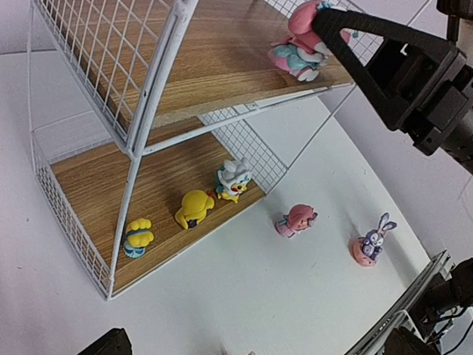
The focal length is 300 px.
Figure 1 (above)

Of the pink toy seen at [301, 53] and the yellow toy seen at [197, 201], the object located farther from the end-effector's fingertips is the yellow toy.
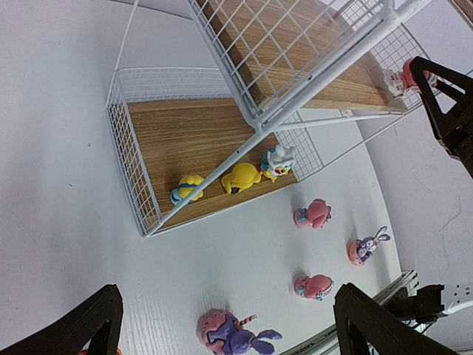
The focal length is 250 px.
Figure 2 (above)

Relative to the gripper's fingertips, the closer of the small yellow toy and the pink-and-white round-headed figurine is the small yellow toy.
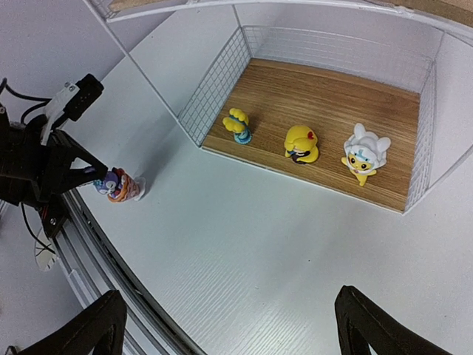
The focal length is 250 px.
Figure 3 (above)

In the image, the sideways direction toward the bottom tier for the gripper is right.
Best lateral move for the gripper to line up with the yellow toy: right.
